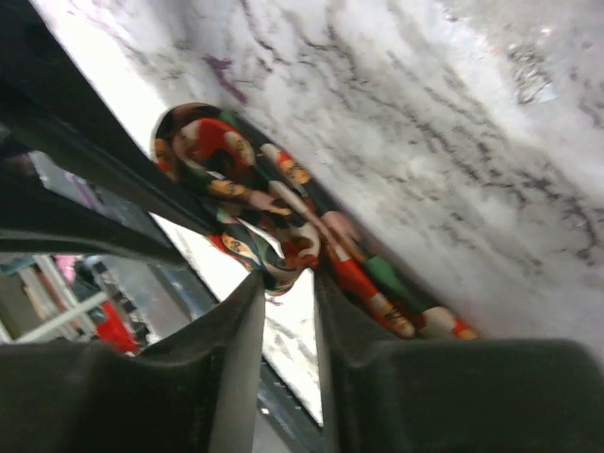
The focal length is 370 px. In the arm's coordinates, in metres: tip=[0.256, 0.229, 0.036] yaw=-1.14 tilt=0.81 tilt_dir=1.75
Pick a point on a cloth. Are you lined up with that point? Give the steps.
Cloth: pixel (248, 184)
Spot straight below the gripper: (289, 277)
Offset right in the image ~ -0.030 m
Offset up in the image ~ 0.027 m
Image right, in the arm's axes = (cos(yaw), sin(yaw)) = (cos(-1.14), sin(-1.14)) = (0.418, -0.909)
Image up, in the arm's axes = (-sin(yaw), cos(yaw)) = (0.909, 0.418)
Move = offset right * image right + offset up * image up = -0.030 * (0.418, -0.909) + 0.027 * (0.909, 0.418) = (0.012, 0.039) m
New position = tip + move = (0.256, 0.229) + (0.012, 0.039) = (0.268, 0.268) m
Length of the move = sqrt(0.012**2 + 0.039**2) = 0.041 m
Lined up (within 0.02 m)? 0.041 >= 0.02, so no
